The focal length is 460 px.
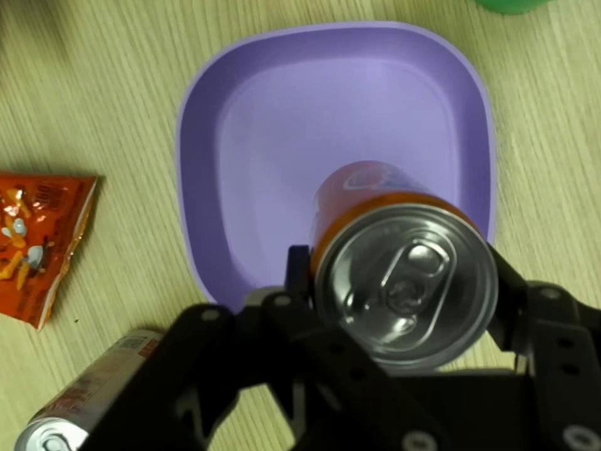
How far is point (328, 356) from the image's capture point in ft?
0.31

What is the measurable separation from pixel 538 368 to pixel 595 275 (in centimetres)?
24.3

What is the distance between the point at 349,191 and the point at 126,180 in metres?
0.20

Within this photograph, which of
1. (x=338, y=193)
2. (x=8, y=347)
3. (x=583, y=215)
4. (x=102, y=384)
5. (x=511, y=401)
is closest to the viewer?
(x=511, y=401)

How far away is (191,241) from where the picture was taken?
29.0 cm

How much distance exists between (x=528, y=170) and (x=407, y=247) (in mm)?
183

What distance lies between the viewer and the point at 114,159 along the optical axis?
1.030 ft

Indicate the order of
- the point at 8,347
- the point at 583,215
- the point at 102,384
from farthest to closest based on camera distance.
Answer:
1. the point at 8,347
2. the point at 583,215
3. the point at 102,384

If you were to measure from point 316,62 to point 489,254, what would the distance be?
0.623ft

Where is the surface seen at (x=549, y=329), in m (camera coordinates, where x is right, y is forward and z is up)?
(0.055, 0.102, -0.023)

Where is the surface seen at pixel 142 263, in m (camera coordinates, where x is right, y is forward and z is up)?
(-0.112, 0.326, -0.027)

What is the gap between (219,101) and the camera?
28.9cm

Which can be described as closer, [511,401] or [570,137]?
[511,401]

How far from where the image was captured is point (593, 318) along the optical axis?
12.1cm

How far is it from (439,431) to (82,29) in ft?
1.06

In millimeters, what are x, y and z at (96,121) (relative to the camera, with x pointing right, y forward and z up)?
(-138, 311, 70)

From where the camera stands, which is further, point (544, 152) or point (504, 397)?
point (544, 152)

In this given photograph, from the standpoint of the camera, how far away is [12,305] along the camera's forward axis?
307 mm

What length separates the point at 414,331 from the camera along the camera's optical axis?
143mm

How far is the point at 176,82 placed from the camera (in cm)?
30.0

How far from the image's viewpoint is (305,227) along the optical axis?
1.000ft

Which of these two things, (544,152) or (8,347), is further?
(8,347)

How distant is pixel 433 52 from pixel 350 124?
0.207 ft
